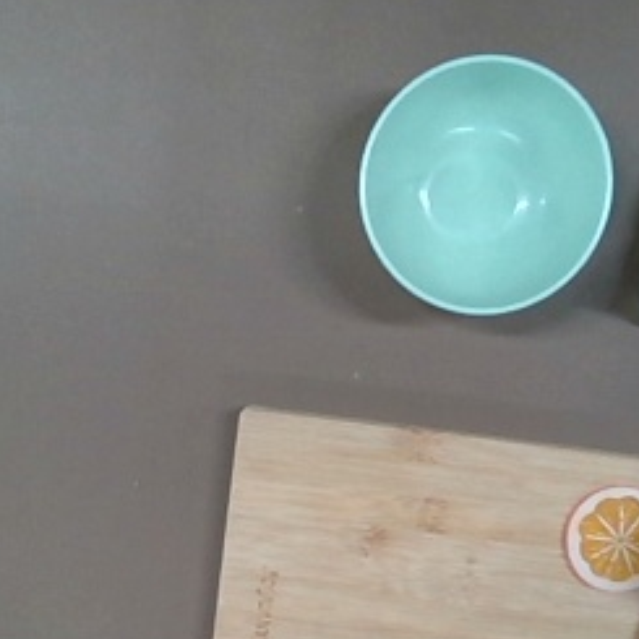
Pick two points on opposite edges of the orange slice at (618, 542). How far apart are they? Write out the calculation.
True span ≈ 5.7 cm
Edge pixels: (618, 486), (618, 590)
Span in the image = 590 - 486 = 104 px
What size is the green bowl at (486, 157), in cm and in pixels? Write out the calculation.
True span ≈ 12.1 cm
Edge pixels: (486, 56), (486, 314)
Span in the image = 314 - 56 = 258 px
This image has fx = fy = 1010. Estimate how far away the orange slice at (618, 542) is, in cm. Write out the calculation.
Distance = focal length × true span / span in the image = 1010 × 5.7 / 104 = 55.4 cm
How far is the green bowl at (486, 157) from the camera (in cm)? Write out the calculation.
Distance = focal length × true span / span in the image = 1010 × 12.1 / 258 = 47.4 cm
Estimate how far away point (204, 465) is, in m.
0.560
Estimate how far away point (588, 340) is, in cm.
54.0
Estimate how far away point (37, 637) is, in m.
0.580
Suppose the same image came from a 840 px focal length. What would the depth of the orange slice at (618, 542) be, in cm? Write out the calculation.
Distance = focal length × true span / span in the image = 840 × 5.7 / 104 = 46.0 cm
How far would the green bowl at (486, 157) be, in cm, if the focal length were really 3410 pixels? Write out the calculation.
Distance = focal length × true span / span in the image = 3410 × 12.1 / 258 = 159.9 cm
